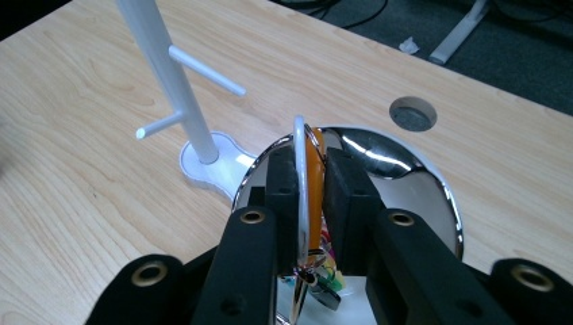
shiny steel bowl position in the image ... (406,163)
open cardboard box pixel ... Not in the image
